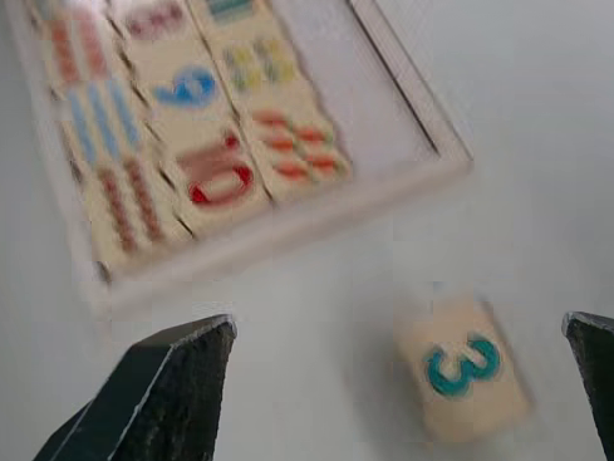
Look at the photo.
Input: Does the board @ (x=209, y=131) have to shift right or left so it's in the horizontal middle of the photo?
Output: Right
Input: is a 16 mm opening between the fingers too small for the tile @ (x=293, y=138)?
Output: Yes
